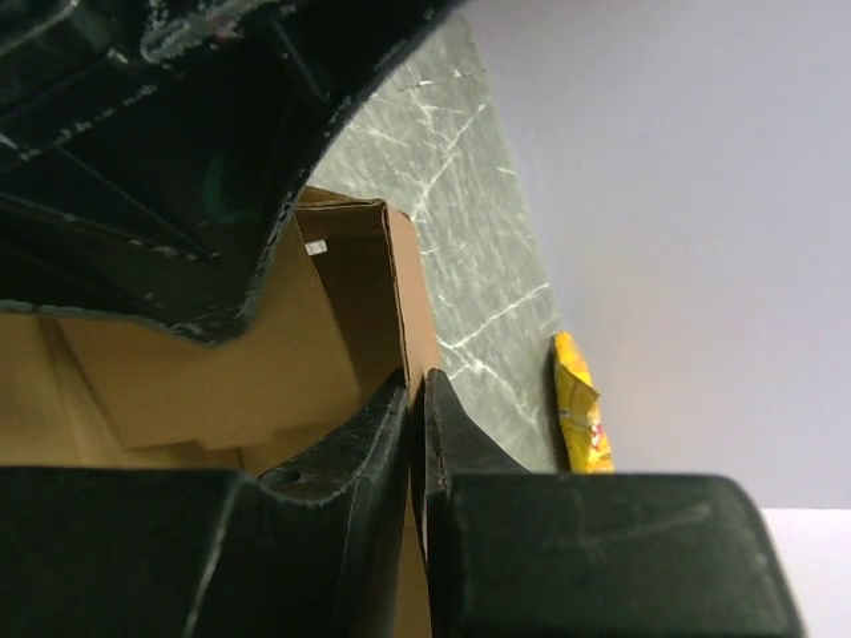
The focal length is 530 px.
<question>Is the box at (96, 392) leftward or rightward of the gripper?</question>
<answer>Left.</answer>
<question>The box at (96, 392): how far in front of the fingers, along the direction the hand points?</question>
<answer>7 mm.</answer>
